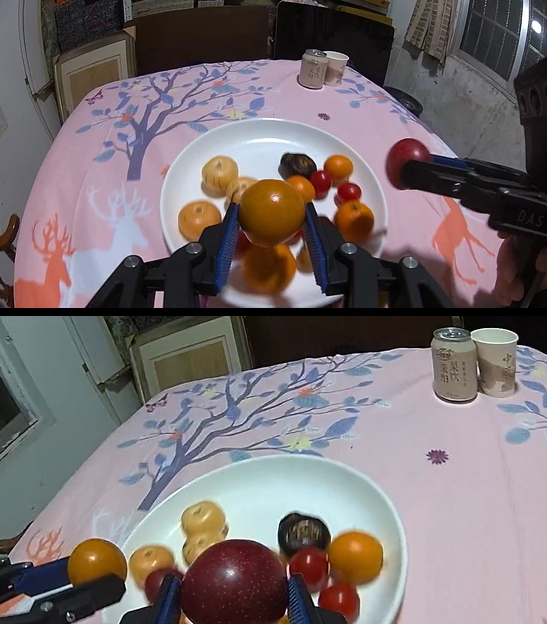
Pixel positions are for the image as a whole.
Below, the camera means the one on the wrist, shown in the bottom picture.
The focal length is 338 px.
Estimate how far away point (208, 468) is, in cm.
43.7
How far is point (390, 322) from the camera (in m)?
1.043
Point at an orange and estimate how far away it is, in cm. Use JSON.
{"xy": [97, 561], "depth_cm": 17.9}
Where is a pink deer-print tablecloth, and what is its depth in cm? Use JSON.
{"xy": [506, 508], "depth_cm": 23.0}
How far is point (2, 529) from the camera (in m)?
1.139
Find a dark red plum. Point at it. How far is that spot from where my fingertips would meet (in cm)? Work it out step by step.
Where the fingertips would meet: pixel (238, 590), depth ≈ 12.9 cm
Dark red plum: pixel (236, 598), depth ≈ 10.6 cm
Forward = object depth - fingertip depth = 10.6 - 12.9 = -2.3 cm
Right of the fingertips ≈ -0.1 cm
Down from the fingertips ≈ -0.4 cm
Total distance = sqrt(forward^2 + right^2 + down^2) = sqrt((-2.3)^2 + (-0.1)^2 + (-0.4)^2) = 2.3 cm
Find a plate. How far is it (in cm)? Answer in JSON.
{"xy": [287, 481], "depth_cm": 33.7}
